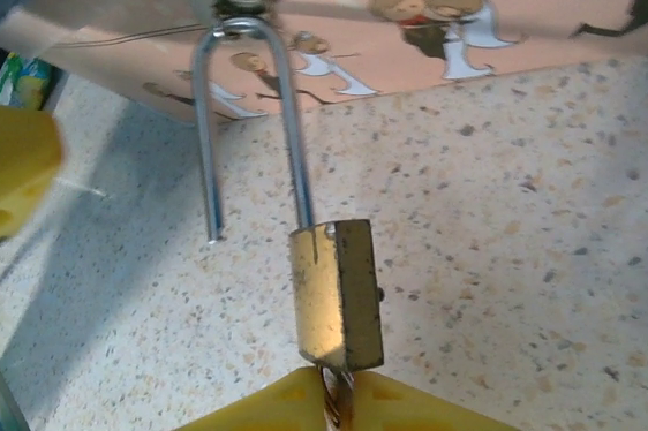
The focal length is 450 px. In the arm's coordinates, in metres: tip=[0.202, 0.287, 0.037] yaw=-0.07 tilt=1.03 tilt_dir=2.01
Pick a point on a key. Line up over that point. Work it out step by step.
Key: at (336, 402)
Where the gripper would land: (411, 397)
Error right in the picture ≈ 0.002 m
Error up in the picture ≈ -0.001 m
Picture right, in the arm's axes = (cos(yaw), sin(yaw)) = (cos(-0.07), sin(-0.07)) = (0.998, -0.070)
Picture up, in the arm's axes = (-sin(yaw), cos(yaw)) = (0.070, 0.998)
Move = error right * picture right + error up * picture up = 0.002 * (0.998, -0.070) + (-0.001) * (0.070, 0.998) = (0.002, -0.001) m
Target = tip + move = (0.202, 0.287) + (0.002, -0.001) = (0.204, 0.286) m
Length of the move = sqrt(0.002^2 + (-0.001)^2) = 0.002 m
Lined up already (within 0.02 m)? 0.002 < 0.02, so yes
